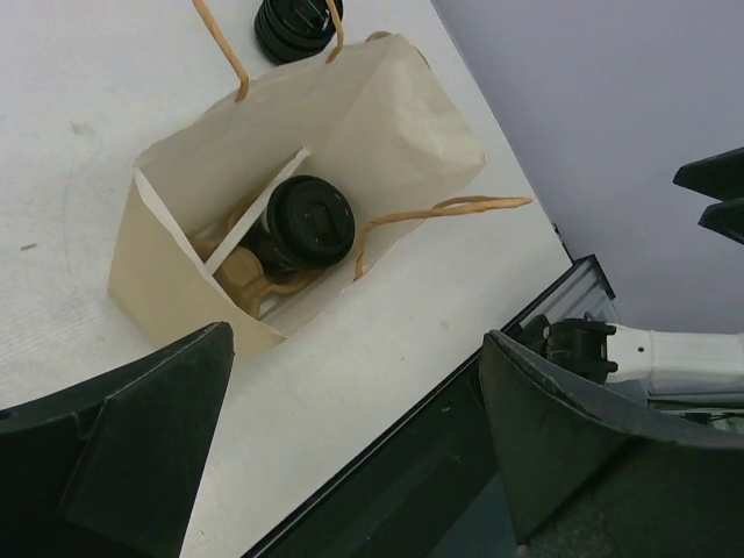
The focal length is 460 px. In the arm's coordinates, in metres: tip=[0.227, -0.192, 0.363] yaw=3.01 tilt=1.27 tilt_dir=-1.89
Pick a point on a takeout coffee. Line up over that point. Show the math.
Takeout coffee: at (308, 219)
Spot straight below the gripper: (174, 400)
Gap right in the image ≈ 0.073 m
Gap up in the image ≈ 0.157 m
Image right, in the arm's axes = (cos(yaw), sin(yaw)) = (cos(3.01), sin(3.01)) = (-0.991, 0.131)
Image up, in the arm's axes = (-sin(yaw), cos(yaw)) = (-0.131, -0.991)
Move = gap right × image right + gap up × image up = 0.073 × (-0.991, 0.131) + 0.157 × (-0.131, -0.991) = (-0.093, -0.146) m
Goal = tip + move = (0.227, -0.192) + (-0.093, -0.146) = (0.134, -0.338) m
Distance to move = √((-0.093)² + (-0.146)²) = 0.173 m
Lined up already (within 0.02 m)? 0.173 ≥ 0.02, so no
